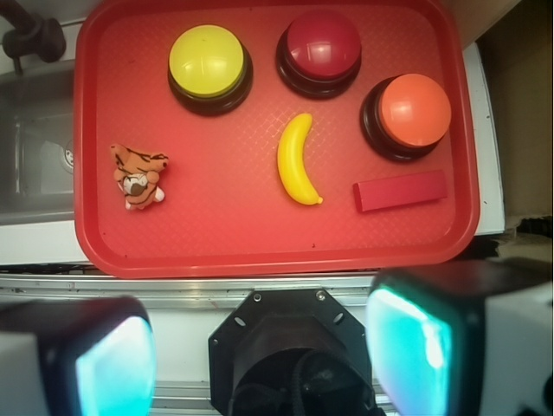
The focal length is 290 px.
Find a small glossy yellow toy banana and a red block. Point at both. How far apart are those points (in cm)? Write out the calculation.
Small glossy yellow toy banana: pixel (297, 160), depth ≈ 28.7 cm
Red block: pixel (400, 190), depth ≈ 29.3 cm
Offset across the image ≈ 11.2 cm
Depth offset = 29.3 − 28.7 = 0.6 cm
Straight-line distance = √(offset across the image² + depth offset²) = √(11.2² + 0.6²) = 11.2 cm
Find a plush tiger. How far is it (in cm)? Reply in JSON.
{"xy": [137, 173], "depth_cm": 27.8}
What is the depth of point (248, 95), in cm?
30.4
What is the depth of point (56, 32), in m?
0.296
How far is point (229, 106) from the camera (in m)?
0.294
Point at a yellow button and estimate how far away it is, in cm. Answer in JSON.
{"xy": [209, 62], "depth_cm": 26.4}
